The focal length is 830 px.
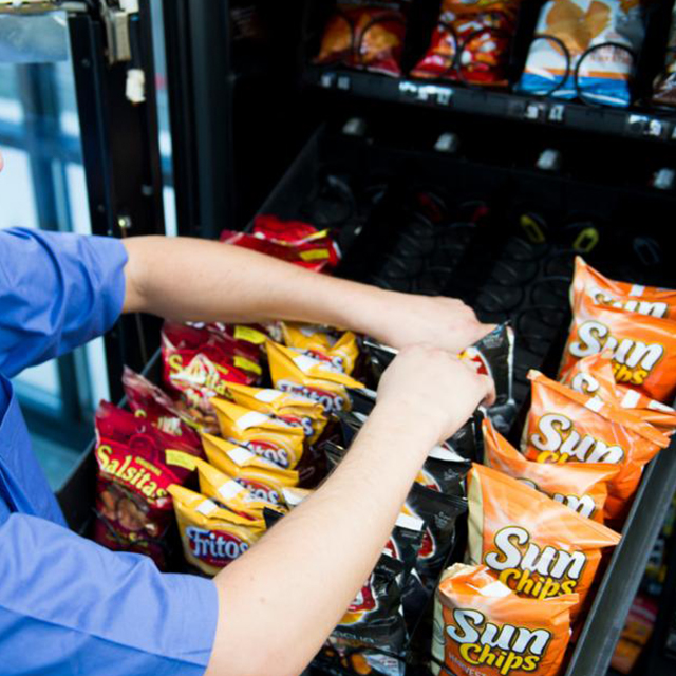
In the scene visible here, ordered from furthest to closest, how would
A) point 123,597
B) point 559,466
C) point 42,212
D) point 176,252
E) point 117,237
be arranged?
point 42,212 → point 117,237 → point 176,252 → point 559,466 → point 123,597

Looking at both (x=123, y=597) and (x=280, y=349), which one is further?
(x=280, y=349)

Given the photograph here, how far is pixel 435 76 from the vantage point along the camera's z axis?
149 centimetres

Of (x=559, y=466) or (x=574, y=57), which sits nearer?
(x=559, y=466)

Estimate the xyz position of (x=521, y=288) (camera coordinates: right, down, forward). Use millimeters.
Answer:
(343, -92, 1548)

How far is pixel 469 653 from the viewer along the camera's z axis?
1006 mm

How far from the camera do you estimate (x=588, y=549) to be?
98 centimetres

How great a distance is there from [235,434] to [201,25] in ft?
2.42

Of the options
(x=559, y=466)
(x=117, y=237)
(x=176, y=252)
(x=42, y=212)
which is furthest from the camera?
(x=42, y=212)

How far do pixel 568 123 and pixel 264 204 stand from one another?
0.63 metres

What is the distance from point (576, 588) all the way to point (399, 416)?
1.02ft

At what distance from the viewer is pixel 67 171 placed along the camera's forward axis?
3.15m

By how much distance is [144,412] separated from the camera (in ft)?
4.49

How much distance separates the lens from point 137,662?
748 mm

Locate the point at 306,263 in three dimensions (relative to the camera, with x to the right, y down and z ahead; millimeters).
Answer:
(-56, -135, 1495)

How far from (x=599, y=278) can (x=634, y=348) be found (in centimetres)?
14

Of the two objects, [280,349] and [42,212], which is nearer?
[280,349]

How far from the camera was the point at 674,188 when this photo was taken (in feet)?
4.97

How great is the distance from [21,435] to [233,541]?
316mm

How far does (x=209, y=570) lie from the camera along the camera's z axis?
119 centimetres

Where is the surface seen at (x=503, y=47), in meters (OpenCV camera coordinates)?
(0.30, -0.53, 1.49)

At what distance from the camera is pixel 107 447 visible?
1260mm

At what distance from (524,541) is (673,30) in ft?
2.95
